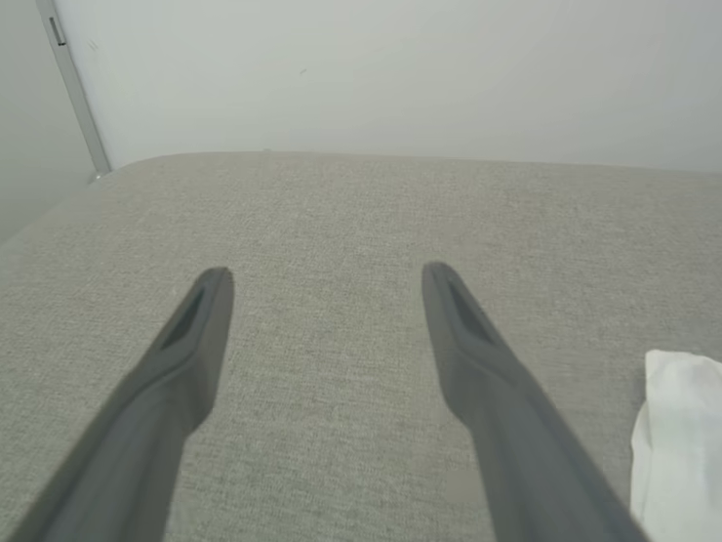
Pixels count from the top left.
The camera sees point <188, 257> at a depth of 13 inches.
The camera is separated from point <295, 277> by 12 inches.
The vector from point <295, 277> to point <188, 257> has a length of 3 inches.
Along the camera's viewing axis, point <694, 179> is 16 inches out.
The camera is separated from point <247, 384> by 9 inches.
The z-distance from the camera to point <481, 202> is 15 inches.
